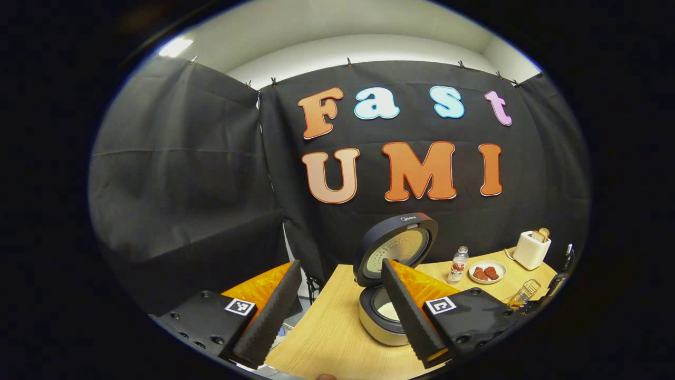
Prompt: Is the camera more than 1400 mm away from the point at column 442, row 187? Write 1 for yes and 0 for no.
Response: 0

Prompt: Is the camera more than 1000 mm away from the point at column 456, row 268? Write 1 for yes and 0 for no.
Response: 0

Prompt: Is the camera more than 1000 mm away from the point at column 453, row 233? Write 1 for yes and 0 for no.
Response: 0

